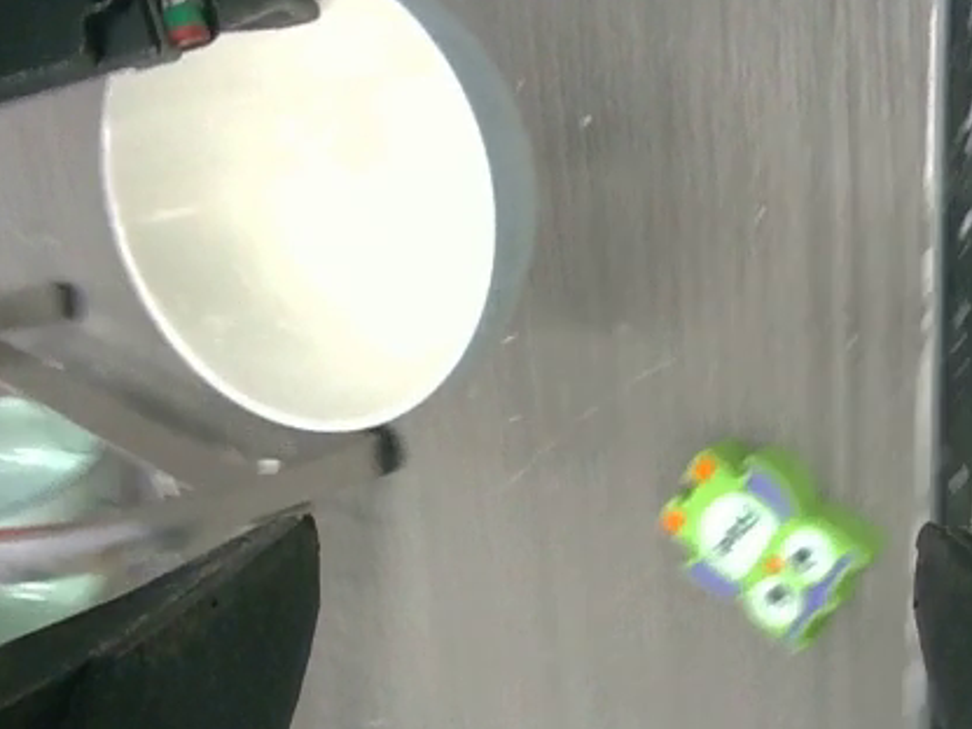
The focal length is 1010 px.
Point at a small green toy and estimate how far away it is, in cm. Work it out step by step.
Pixel: (779, 552)
Endpoints: (685, 476), (845, 593)
Span in pixels = √((845 − 685)² + (593 − 476)²) = 198 px
Actual span ≈ 6.9 cm
Depth = focal length × actual span / span in pixels = 1010 × 6.9 / 198 = 35.2 cm
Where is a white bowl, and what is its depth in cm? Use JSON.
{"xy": [318, 162], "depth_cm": 28.9}
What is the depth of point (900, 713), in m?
0.362
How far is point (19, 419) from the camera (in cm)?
56.4
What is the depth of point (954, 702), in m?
0.128
